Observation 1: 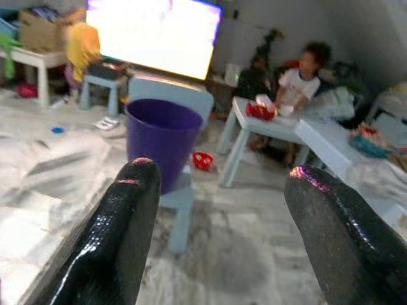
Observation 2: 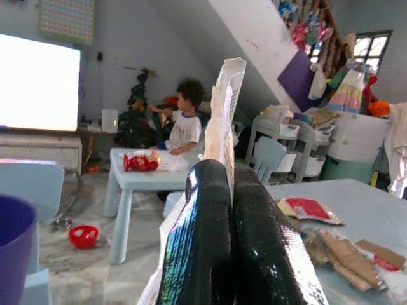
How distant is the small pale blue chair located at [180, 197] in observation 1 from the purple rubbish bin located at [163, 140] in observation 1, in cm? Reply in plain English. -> Between the purple rubbish bin located at [163, 140] in observation 1 and the small pale blue chair located at [180, 197] in observation 1, the distance is 26.3 cm.
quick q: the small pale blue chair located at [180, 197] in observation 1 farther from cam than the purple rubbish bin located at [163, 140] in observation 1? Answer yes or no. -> yes
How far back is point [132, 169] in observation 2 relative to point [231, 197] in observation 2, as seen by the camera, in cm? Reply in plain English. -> Point [132, 169] in observation 2 sits deeper in the scene than point [231, 197] in observation 2, by 120.8 cm.
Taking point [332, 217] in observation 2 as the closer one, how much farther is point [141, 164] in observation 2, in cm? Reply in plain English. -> With point [332, 217] in observation 2 set to zero depth, point [141, 164] in observation 2 sits at 72.9 cm.
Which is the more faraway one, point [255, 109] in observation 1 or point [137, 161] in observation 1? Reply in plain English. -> Out of point [255, 109] in observation 1 and point [137, 161] in observation 1, the one further from the camera is point [255, 109] in observation 1.
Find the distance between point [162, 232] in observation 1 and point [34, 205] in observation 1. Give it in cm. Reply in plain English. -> Taking depth into account, point [162, 232] in observation 1 and point [34, 205] in observation 1 are 58.1 cm apart.
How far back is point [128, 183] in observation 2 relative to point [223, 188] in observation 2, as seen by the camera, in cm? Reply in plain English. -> The camera's distance to point [128, 183] in observation 2 is greater than its distance to point [223, 188] in observation 2 by 110.1 cm.
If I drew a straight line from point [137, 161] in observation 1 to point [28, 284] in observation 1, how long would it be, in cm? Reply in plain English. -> The direct distance between point [137, 161] in observation 1 and point [28, 284] in observation 1 works out to 105.0 cm.
